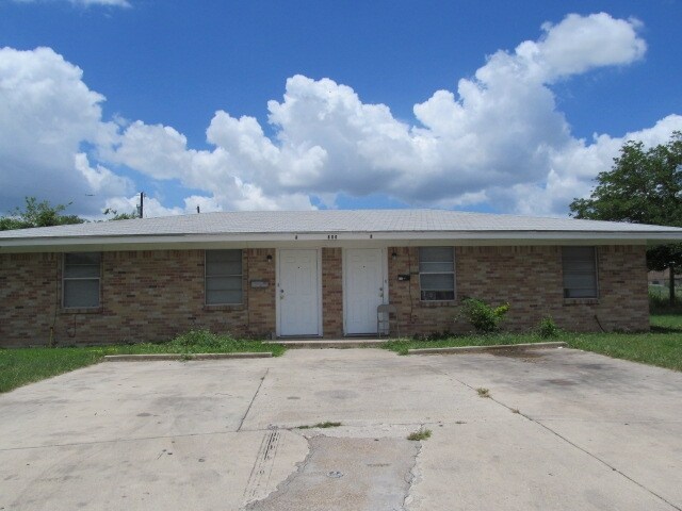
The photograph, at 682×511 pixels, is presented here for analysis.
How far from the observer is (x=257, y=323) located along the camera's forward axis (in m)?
13.0

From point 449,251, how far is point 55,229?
9.80m

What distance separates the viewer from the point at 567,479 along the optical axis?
3.96 m

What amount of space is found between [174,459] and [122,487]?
2.00ft

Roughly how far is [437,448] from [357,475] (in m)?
0.90

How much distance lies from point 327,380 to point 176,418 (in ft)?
8.74

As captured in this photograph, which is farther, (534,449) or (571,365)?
(571,365)

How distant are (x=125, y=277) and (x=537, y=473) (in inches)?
439

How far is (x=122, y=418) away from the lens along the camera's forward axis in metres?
5.88

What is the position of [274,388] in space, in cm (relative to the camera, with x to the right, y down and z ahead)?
(-89, 178, 748)

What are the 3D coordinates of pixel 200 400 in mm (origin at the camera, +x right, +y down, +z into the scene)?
(-1692, 1756, 6734)

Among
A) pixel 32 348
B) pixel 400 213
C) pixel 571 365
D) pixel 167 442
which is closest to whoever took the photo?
pixel 167 442

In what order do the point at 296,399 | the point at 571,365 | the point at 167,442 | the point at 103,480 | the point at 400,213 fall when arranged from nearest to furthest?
the point at 103,480 < the point at 167,442 < the point at 296,399 < the point at 571,365 < the point at 400,213

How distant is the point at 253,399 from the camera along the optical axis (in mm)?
6758

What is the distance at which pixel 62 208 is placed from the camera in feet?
116

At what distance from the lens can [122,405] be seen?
21.5 ft

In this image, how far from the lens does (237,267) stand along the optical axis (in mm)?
13227

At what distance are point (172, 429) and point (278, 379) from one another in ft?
9.30

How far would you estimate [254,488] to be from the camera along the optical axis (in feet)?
12.8

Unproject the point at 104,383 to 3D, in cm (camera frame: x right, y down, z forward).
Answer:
(-340, 185, 802)

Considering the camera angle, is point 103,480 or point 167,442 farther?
point 167,442

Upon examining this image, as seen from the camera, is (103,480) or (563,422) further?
(563,422)

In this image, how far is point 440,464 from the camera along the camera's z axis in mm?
4297
